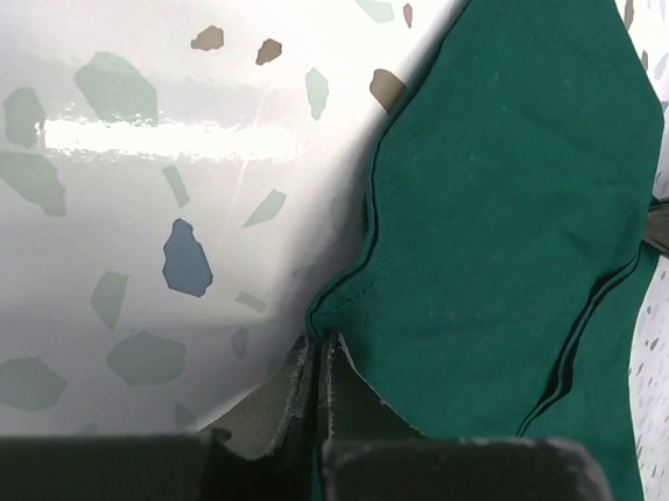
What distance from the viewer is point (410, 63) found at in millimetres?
152

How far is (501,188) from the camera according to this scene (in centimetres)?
19.3

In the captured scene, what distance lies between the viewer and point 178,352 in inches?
4.91

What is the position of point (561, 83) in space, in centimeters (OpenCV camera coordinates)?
(10.0, -7.4, 19.8)

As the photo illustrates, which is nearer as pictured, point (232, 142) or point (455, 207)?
point (232, 142)

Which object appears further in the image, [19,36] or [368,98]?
[368,98]

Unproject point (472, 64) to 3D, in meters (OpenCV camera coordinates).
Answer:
(0.050, -0.067, 0.163)

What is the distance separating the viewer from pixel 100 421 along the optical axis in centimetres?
11.6

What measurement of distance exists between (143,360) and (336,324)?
61 mm

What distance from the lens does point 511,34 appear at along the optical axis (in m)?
0.17

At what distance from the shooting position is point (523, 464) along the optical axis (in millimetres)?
31

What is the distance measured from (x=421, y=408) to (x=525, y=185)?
0.359 ft

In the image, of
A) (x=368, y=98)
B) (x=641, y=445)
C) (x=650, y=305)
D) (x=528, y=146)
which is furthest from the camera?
(x=641, y=445)

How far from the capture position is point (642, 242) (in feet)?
0.97

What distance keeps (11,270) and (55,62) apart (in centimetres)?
4.5

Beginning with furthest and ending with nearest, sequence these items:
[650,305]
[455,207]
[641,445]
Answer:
1. [641,445]
2. [650,305]
3. [455,207]

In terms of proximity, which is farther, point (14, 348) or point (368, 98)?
point (368, 98)

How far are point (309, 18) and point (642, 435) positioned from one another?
0.53m

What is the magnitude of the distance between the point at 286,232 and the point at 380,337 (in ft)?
0.19

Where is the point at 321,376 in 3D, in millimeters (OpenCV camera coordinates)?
(-3, 29, 104)

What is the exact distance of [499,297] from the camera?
212 mm

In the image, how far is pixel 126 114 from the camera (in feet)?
0.34

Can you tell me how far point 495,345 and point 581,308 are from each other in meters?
0.09
